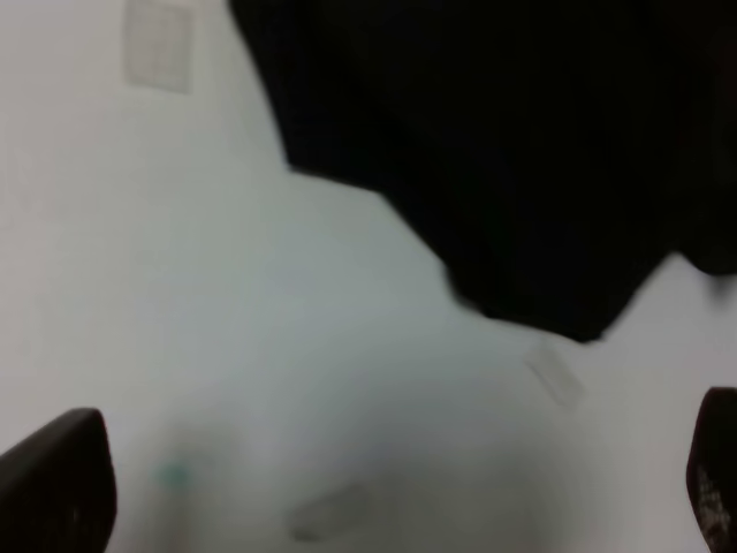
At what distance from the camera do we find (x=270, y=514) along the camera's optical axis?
224 millimetres

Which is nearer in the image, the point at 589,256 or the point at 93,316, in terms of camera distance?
the point at 93,316

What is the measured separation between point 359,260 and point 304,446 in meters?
0.07

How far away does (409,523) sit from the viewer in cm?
24.7

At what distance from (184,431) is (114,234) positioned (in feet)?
0.21

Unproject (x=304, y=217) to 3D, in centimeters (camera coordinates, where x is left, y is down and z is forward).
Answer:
(2.2, -1.9, 24.3)

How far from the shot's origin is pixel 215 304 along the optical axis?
0.738ft

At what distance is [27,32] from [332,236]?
11.2cm

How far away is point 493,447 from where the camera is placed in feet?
0.87

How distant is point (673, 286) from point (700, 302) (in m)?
0.02

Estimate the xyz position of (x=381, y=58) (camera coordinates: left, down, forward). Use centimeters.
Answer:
(-0.5, -7.3, 23.9)

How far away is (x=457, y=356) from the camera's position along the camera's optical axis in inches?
10.40

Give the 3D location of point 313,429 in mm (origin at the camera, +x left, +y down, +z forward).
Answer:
(18, 52, 234)

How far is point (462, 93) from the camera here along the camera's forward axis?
0.804 feet

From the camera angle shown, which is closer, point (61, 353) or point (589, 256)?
point (61, 353)

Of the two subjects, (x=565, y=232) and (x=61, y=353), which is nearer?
(x=61, y=353)

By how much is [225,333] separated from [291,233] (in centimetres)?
4.1

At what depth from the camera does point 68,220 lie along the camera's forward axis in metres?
0.21

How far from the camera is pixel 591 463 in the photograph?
11.31 inches

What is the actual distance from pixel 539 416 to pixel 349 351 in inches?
3.41

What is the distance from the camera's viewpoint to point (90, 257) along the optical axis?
0.21 m
